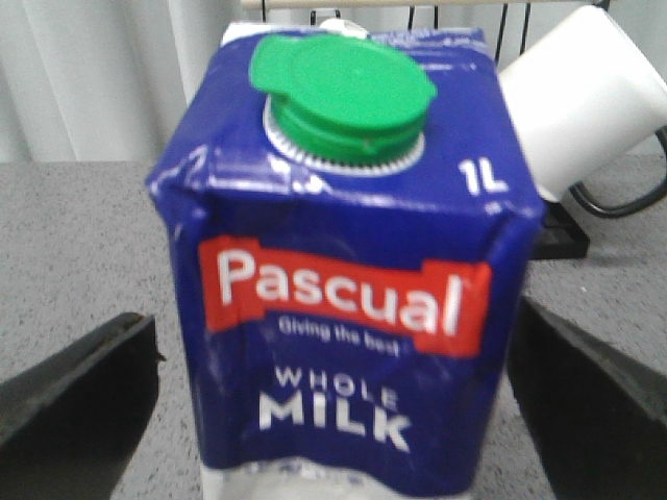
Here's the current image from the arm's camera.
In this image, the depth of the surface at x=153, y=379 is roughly 96 mm.
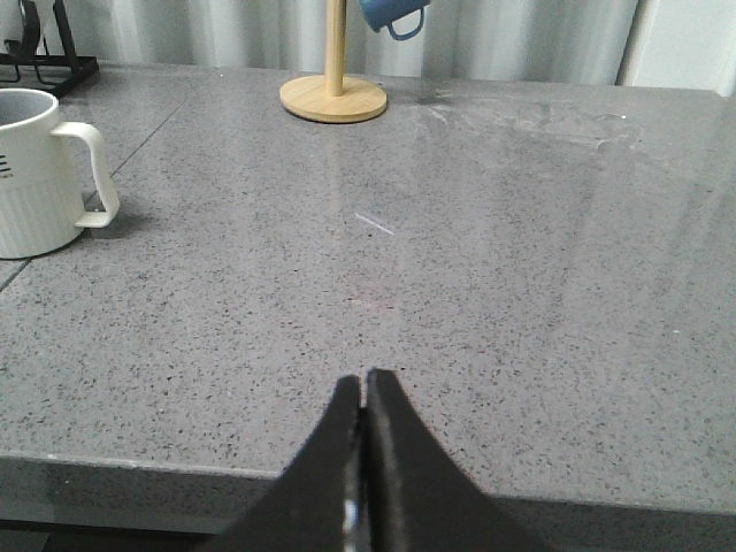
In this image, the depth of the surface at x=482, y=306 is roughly 375 mm.
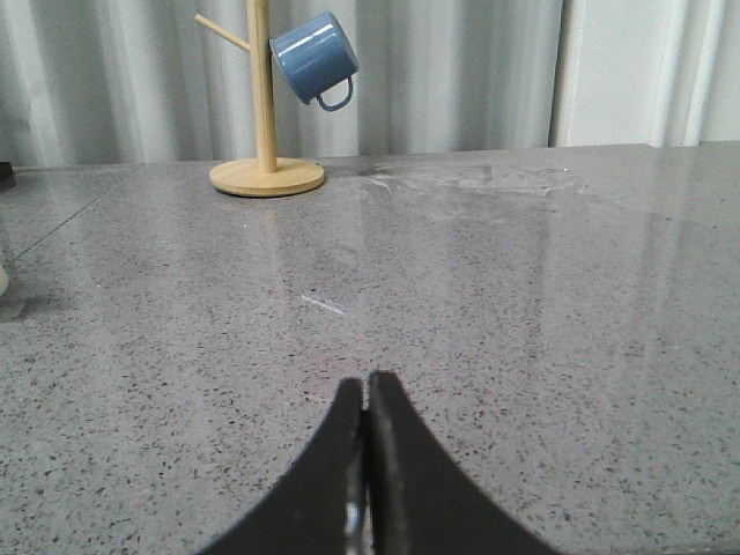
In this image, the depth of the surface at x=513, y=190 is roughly 597 mm.
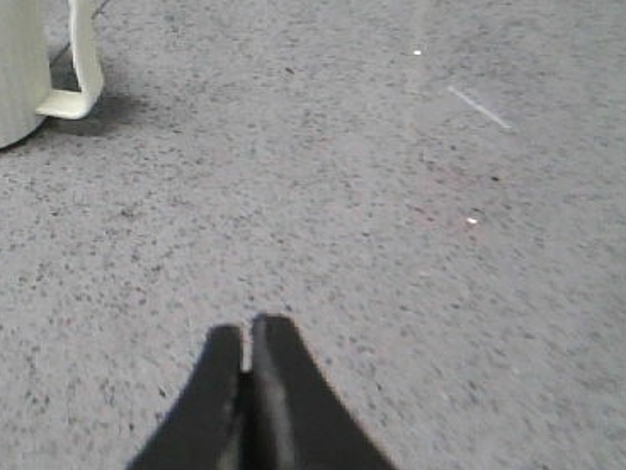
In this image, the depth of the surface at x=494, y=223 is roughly 371 mm.
